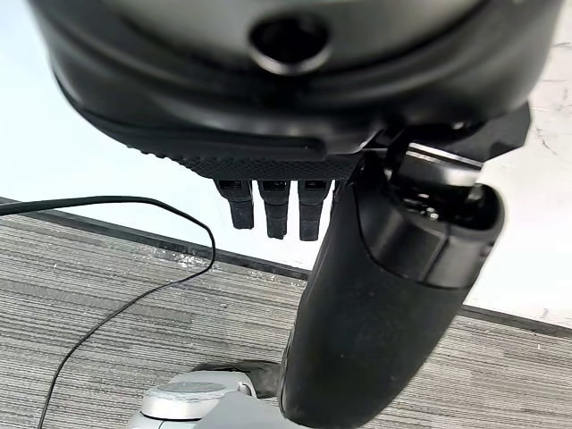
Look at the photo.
[INFO] depth at point <178, 307> (mm): 585
[INFO] point <55, 274>-point <323, 297> closer to camera: point <323, 297>
[INFO] farther from camera (point <89, 388> vs point <198, 165>): point <89, 388>
[INFO] line length point <89, 388> to point <178, 307> (mm): 218
[INFO] point <133, 328> camera depth (mm): 561
